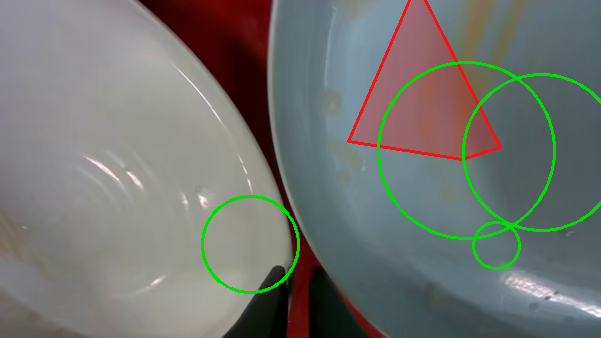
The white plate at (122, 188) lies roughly 77 millimeters from the fingertips.
